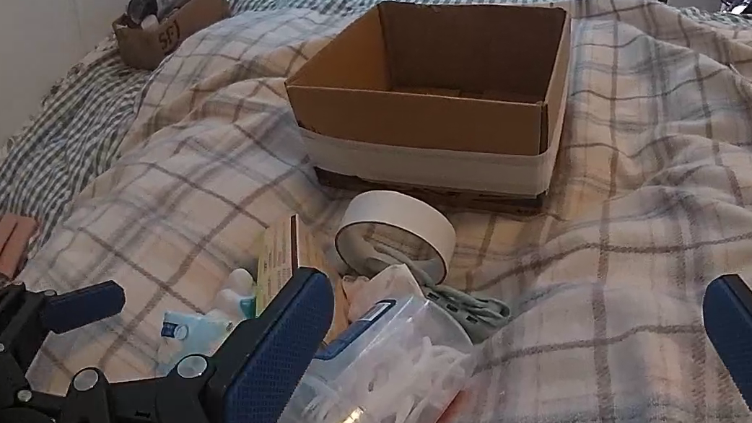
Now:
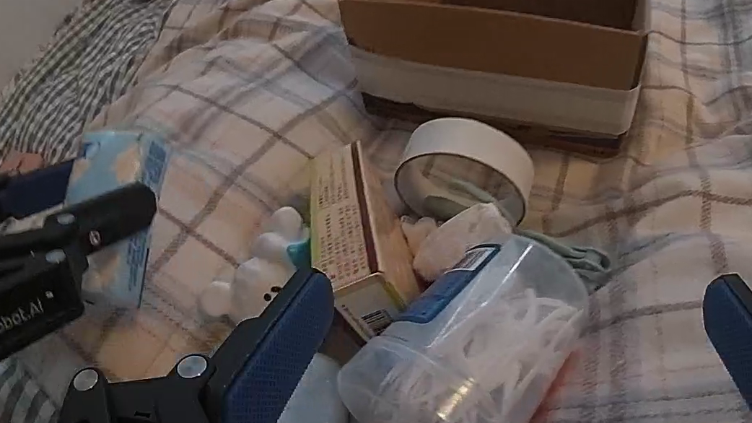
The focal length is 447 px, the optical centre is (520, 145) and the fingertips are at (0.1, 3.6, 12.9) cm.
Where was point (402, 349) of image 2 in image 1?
[318, 384]
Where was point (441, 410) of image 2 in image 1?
out of view
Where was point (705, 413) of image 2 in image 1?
out of view
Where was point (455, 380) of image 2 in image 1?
[351, 410]
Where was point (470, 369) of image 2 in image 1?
[366, 401]
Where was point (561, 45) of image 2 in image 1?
[472, 121]
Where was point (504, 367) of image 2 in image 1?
[395, 400]
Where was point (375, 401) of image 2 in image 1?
out of view
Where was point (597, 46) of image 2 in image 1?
[509, 119]
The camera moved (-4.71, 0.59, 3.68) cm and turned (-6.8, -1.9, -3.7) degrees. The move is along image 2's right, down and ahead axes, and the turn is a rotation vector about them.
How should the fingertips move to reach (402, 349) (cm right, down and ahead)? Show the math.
In image 1: (318, 384)
Lens distortion: too large to triangulate
Depth ≈ 13.1 cm
Right of the camera ≈ -3.8 cm
Down from the camera ≈ 6.6 cm
From the fingertips = (right, down, depth) − fingertips = (-3.8, 6.6, 13.1) − (0.1, 3.6, 12.9) = (-3.9, 3.0, 0.2) cm
Between the fingers? no
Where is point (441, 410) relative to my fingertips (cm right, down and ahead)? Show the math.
In image 1: out of view, so can't triangulate
Depth ≈ 11.9 cm
Right of the camera ≈ -2.4 cm
Down from the camera ≈ 8.2 cm
From the fingertips = (right, down, depth) − fingertips = (-2.4, 8.2, 11.9) − (0.1, 3.6, 12.9) = (-2.5, 4.6, -1.0) cm
Between the fingers? no
